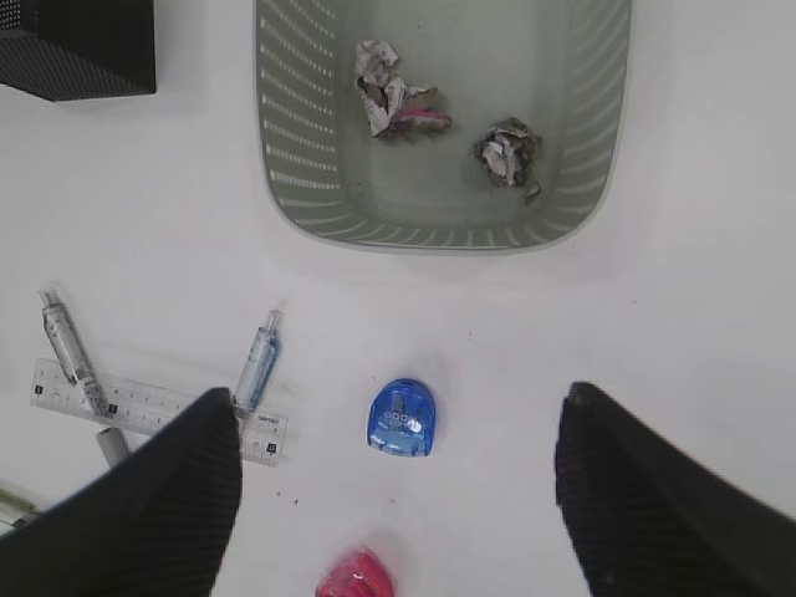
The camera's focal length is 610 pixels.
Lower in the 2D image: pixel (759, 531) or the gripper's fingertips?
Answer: Pixel (759, 531)
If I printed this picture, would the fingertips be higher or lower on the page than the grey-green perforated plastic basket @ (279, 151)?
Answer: Lower
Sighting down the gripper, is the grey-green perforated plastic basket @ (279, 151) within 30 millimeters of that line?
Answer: No
